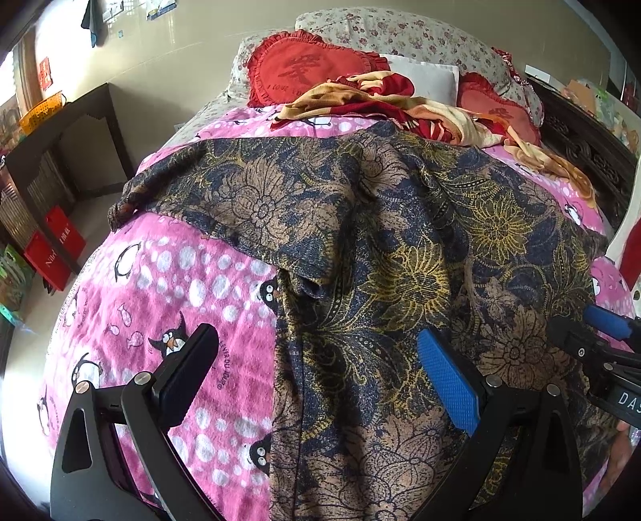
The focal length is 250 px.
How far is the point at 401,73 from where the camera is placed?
0.565 metres

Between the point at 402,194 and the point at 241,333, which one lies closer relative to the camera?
the point at 241,333

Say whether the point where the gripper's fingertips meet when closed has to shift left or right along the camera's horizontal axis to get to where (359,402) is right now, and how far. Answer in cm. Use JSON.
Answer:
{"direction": "right", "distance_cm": 3.0}

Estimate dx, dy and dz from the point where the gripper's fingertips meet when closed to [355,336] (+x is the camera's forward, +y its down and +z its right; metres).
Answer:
(0.046, 0.020, 0.029)

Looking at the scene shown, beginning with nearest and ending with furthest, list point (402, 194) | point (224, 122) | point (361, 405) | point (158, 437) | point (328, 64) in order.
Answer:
point (158, 437), point (361, 405), point (402, 194), point (224, 122), point (328, 64)

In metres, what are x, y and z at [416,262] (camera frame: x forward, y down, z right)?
(0.198, -0.001, 0.085)

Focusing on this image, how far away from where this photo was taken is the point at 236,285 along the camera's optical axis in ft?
0.682

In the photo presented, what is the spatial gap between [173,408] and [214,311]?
0.137m

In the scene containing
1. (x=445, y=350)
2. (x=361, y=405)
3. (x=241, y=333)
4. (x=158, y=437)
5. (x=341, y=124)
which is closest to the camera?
(x=158, y=437)

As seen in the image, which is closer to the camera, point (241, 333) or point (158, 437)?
point (158, 437)

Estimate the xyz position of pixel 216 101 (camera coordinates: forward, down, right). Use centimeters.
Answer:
(72.9, -61.2, -37.8)

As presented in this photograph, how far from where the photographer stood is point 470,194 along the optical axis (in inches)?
9.27

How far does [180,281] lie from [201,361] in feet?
0.452

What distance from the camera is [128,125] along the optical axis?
98.2 centimetres

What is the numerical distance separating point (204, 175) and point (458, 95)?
2.952 feet

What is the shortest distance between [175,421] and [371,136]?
1.047 feet

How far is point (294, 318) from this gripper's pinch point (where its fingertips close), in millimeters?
54

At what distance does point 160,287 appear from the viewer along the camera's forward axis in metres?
0.193

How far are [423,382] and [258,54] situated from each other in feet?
3.075

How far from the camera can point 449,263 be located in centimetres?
21.5

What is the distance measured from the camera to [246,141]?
0.263 meters

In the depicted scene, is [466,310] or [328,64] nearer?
[466,310]

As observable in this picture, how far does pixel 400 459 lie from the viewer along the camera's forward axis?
0.393ft

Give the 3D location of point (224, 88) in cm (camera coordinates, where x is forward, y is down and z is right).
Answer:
(94.7, -87.5, -46.5)

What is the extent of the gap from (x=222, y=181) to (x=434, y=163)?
25.2 centimetres

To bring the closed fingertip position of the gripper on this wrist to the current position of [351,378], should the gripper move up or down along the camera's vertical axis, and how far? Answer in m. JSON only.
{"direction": "down", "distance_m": 0.049}

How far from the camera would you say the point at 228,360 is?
173 mm
